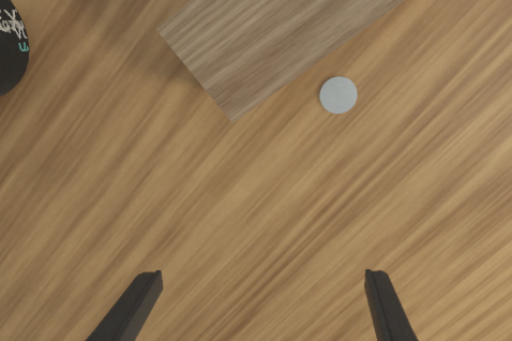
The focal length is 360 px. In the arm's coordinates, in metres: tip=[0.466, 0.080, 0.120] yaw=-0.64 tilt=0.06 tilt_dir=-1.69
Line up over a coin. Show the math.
Coin: at (337, 94)
Spot straight below the gripper: (279, 121)
Offset right in the image ≈ 0.035 m
Offset up in the image ≈ 0.017 m
Image right, in the arm's axes = (cos(yaw), sin(yaw)) = (cos(-0.64), sin(-0.64)) = (0.802, -0.597)
Image up, in the arm's axes = (-sin(yaw), cos(yaw)) = (0.597, 0.802)
Move = offset right × image right + offset up × image up = 0.035 × (0.802, -0.597) + 0.017 × (0.597, 0.802) = (0.038, -0.007) m
Target = tip + move = (0.466, 0.080) + (0.038, -0.007) = (0.504, 0.073) m
Length of the move = √(0.038² + (-0.007)²) = 0.039 m
Lined up already (within 0.02 m)? 0.039 ≥ 0.02, so no
